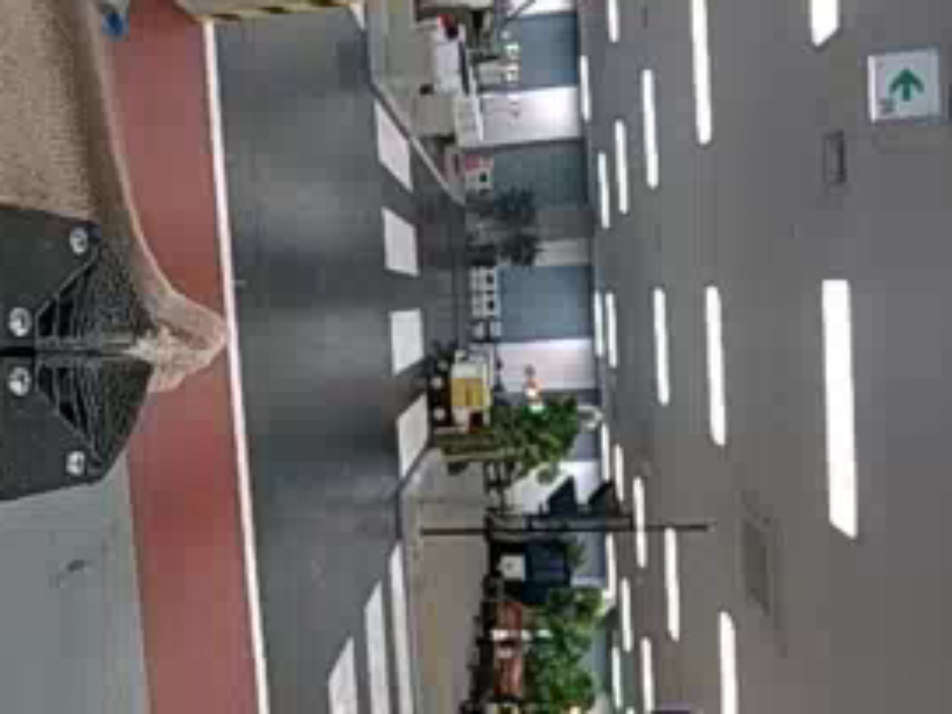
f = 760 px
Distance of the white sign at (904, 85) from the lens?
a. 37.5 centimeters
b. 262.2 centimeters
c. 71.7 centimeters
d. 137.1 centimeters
b
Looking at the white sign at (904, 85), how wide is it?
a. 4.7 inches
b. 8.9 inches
b
